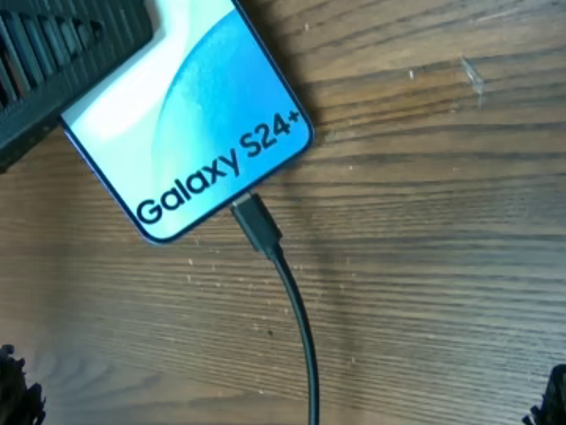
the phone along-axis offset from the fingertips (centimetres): 11
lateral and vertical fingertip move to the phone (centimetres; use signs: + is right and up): [-4, 2]
